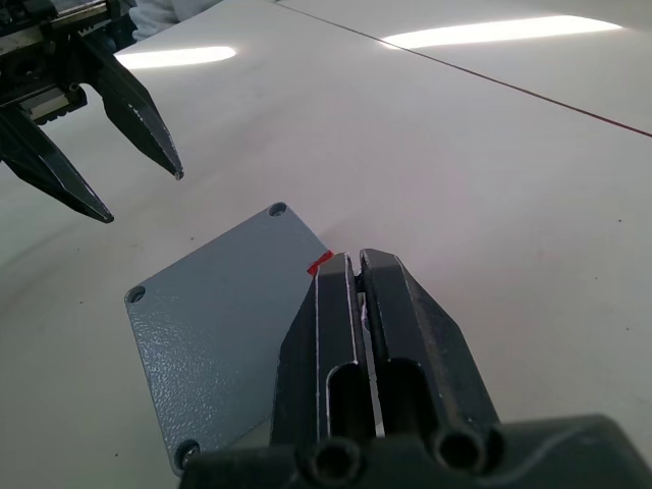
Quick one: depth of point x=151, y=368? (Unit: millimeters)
I'd estimate 125 millimeters.

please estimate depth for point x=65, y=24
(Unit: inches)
Depth: 6.1 inches.

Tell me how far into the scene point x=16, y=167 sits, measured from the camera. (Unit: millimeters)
Close to 142 millimeters.

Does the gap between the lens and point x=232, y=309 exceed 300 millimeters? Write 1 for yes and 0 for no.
0

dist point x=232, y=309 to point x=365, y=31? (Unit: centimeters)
Roughly 35.4 centimeters.

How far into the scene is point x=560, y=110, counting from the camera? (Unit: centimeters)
It's about 24.5 centimeters away.

